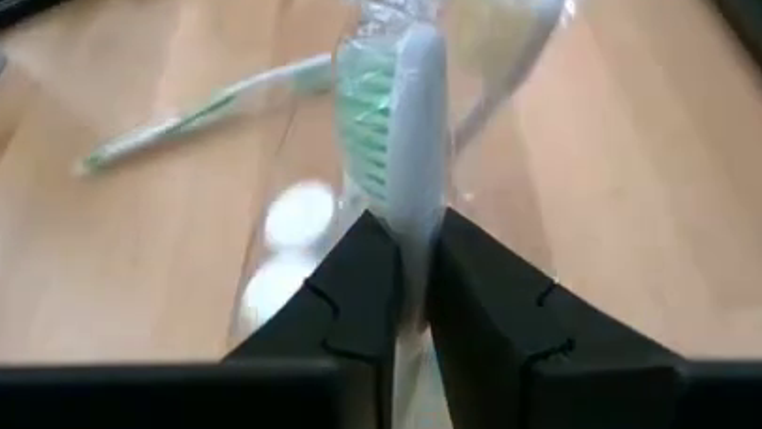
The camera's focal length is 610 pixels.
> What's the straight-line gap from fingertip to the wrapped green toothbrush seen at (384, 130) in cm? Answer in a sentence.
It's 2.3 centimetres.
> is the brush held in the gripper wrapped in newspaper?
no, it's wrapped in clear plastic.
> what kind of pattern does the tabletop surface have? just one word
woodgrain
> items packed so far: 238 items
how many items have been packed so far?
238 items
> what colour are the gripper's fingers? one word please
black
